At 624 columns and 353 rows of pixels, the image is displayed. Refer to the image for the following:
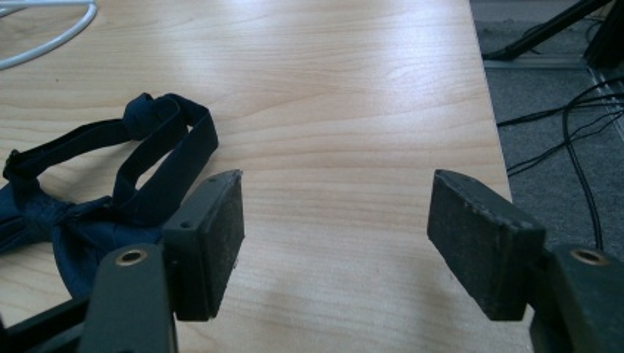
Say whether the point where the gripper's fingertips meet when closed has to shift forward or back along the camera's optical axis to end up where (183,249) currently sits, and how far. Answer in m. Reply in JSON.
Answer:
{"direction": "back", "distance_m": 0.044}

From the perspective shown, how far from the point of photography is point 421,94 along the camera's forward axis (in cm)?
17.3

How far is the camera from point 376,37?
0.696 ft

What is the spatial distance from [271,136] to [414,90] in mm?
82

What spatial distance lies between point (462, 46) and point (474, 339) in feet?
0.544

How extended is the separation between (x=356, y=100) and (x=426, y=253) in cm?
9.2

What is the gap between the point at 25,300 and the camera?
133 mm

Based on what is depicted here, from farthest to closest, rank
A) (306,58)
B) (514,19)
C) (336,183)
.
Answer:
(514,19)
(306,58)
(336,183)

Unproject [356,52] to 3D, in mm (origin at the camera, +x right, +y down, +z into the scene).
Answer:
(29, -79, 204)

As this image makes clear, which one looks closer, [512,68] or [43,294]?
[43,294]

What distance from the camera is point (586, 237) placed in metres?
0.779

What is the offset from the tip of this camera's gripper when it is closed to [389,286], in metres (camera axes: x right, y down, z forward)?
(0.020, 0.034, 0.004)

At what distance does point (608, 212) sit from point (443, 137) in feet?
3.135

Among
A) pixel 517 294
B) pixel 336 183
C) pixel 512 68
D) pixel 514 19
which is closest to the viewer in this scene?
pixel 517 294

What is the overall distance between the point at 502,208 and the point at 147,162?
14.5 centimetres

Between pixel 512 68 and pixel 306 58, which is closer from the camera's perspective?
pixel 306 58

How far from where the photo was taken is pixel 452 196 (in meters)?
0.085

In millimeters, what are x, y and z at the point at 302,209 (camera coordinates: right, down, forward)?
(-4, 15, 140)

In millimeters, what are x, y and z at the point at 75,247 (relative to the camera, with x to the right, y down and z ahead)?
(-86, 26, 115)

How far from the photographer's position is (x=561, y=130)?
98.0cm

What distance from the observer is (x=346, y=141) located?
0.525 ft

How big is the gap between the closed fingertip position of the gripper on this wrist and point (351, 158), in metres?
0.045

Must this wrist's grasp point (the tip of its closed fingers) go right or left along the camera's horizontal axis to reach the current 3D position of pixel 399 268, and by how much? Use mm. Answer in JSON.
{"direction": "right", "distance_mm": 24}

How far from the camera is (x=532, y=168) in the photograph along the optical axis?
917 millimetres

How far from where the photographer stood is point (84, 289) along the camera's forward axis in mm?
97

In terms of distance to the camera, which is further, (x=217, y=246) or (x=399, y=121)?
(x=399, y=121)

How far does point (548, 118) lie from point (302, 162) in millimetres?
1163
